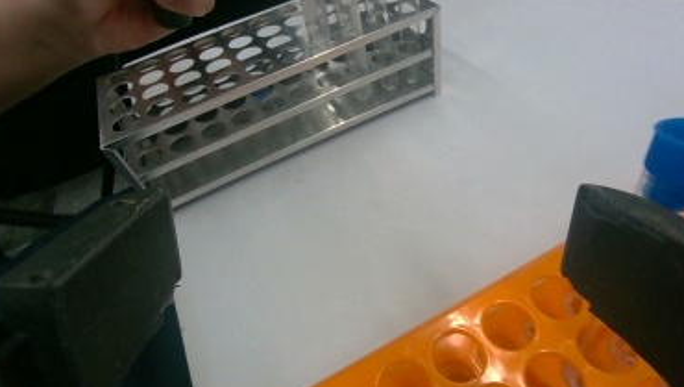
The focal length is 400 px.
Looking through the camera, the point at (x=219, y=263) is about 10.0 inches away.
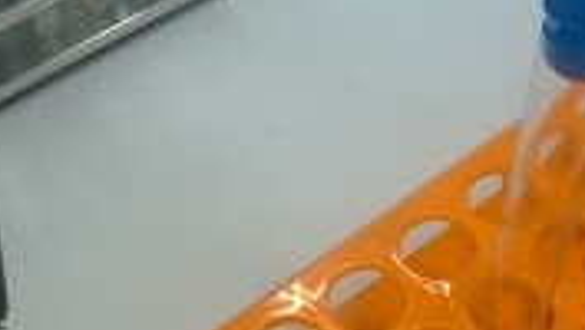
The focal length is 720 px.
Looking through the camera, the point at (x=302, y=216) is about 9.7 inches away.
